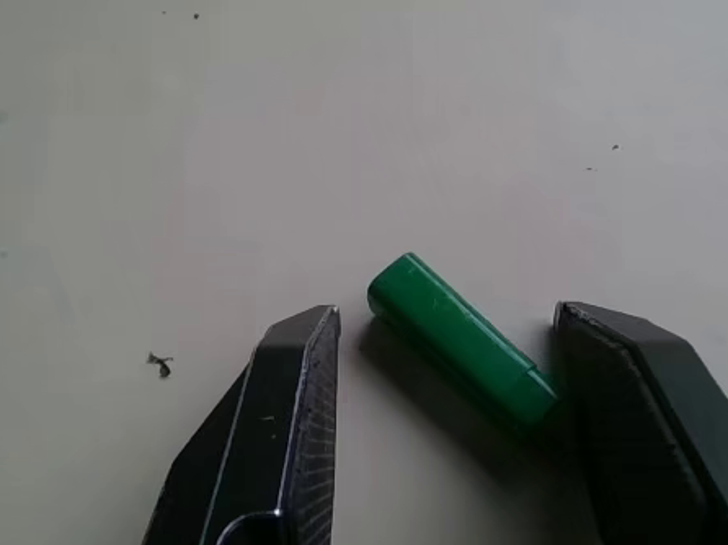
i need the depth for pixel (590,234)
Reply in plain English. Relative to the camera, pixel (590,234) sits at a depth of 11.3 centimeters.
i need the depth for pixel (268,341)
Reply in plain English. Relative to the camera, pixel (268,341) sits at a depth of 8.1 centimeters.
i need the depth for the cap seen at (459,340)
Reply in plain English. Relative to the camera, the cap seen at (459,340) sits at a depth of 9.6 centimeters.
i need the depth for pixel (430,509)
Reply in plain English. Relative to the camera, pixel (430,509) sits at a depth of 9.3 centimeters.
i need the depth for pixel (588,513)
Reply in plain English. Relative to the camera, pixel (588,513) sits at a depth of 9.0 centimeters.
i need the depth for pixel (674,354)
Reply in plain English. Relative to the camera, pixel (674,354) sits at a depth of 7.3 centimeters.
